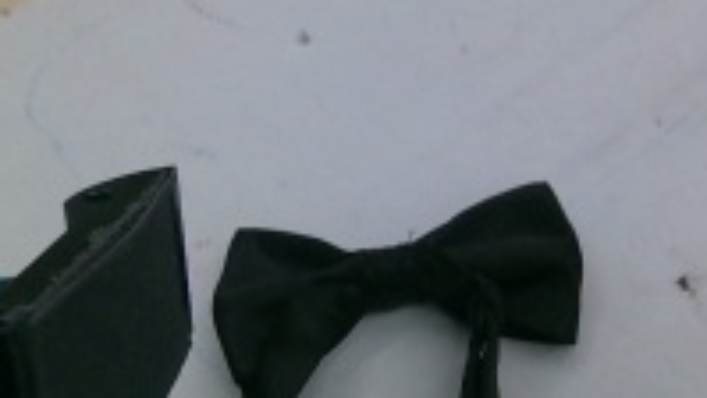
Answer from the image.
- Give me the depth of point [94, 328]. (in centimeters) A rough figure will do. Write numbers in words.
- Eight centimetres.
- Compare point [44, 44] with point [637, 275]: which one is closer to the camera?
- Point [637, 275].
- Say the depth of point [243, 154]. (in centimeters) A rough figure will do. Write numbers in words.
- Twenty-six centimetres.
